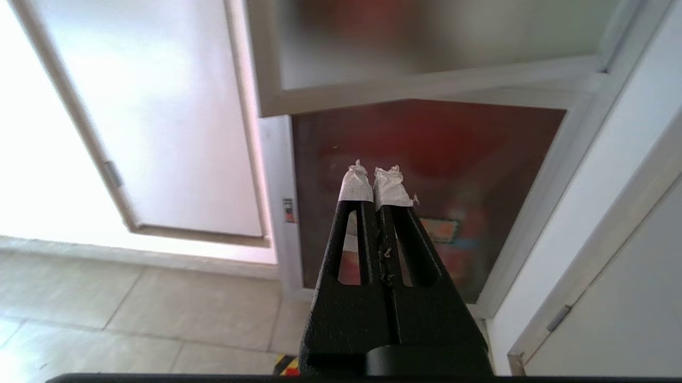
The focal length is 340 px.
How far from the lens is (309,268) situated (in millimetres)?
1081

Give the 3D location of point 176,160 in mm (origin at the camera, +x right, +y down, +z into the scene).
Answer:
(-552, -108, 1142)

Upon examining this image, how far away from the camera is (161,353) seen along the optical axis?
118.5cm

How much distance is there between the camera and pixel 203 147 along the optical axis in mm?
1093

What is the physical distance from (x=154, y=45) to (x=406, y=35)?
0.75m

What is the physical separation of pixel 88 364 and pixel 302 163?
3.413 feet

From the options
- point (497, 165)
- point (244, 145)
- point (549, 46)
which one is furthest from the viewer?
point (244, 145)

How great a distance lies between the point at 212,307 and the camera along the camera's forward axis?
132.5 centimetres

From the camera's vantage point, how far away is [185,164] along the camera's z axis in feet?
3.76

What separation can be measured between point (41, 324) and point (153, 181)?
2.220 ft

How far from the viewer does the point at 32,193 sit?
1.28 m

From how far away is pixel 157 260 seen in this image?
1.44 meters

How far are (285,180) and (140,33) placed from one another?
0.54 meters

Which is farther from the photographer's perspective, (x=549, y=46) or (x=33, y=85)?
(x=33, y=85)

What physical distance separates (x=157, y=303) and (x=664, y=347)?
1461 millimetres

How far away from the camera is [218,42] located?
0.88 meters

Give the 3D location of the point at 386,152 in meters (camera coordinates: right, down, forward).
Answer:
(0.095, -0.093, 0.785)

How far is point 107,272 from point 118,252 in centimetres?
9.1

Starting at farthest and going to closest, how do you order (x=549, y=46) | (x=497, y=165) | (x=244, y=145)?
1. (x=244, y=145)
2. (x=497, y=165)
3. (x=549, y=46)

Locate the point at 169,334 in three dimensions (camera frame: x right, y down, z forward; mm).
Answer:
(-626, 503, 1239)

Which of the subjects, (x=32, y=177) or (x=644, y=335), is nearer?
(x=644, y=335)

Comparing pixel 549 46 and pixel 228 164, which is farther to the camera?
pixel 228 164

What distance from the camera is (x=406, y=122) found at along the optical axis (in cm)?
73.1
